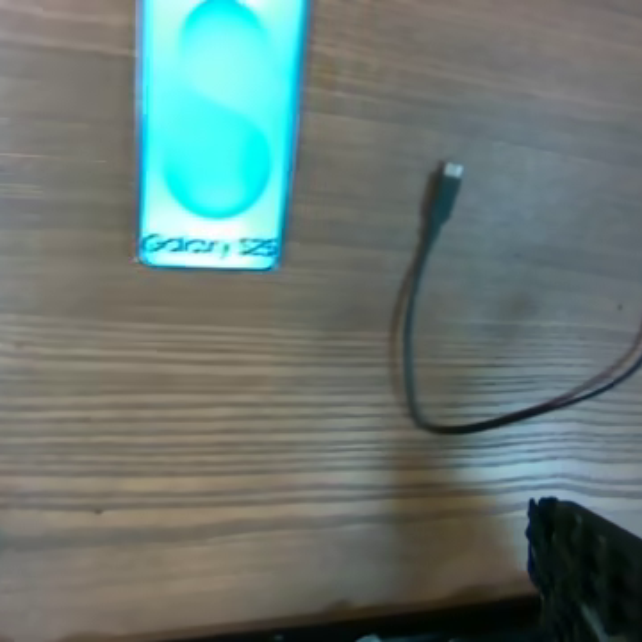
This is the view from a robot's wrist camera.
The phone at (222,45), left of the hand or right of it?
For the phone at (222,45), it's left.
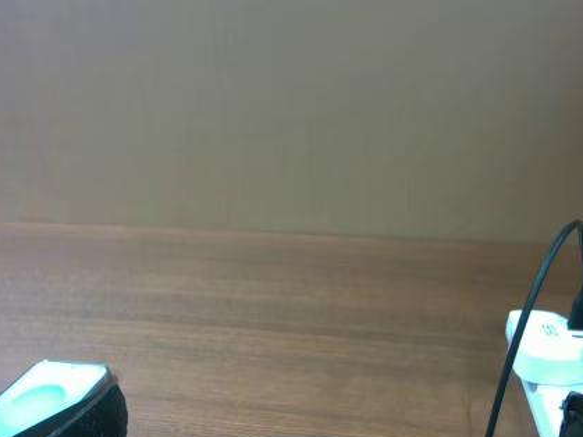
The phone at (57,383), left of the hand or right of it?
For the phone at (57,383), it's left.
